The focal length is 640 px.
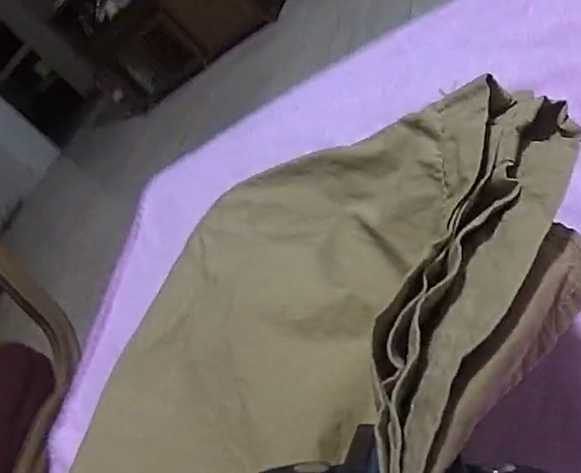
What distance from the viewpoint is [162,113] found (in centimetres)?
249.8

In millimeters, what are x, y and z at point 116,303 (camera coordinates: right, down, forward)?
(-176, 64, 619)

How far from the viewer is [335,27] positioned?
179.4 centimetres

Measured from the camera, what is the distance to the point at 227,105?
199.0 centimetres

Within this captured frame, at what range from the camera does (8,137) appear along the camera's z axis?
3486mm

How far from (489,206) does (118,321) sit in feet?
1.644

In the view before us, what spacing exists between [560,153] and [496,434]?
0.495 feet

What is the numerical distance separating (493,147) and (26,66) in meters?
4.699

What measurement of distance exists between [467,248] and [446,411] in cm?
4.0

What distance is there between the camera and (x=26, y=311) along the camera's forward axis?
61.5 centimetres

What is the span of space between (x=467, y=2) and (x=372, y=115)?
143mm

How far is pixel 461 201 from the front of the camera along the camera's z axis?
5.95 inches

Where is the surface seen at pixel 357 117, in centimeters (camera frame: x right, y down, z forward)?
(5.3, -9.8, 51.4)

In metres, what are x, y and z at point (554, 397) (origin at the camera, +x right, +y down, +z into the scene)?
(0.109, 0.067, 0.242)

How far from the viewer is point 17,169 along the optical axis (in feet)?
11.594

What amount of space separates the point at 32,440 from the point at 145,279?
0.188 meters

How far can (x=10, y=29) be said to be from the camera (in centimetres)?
380.0

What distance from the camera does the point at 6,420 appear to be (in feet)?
1.819
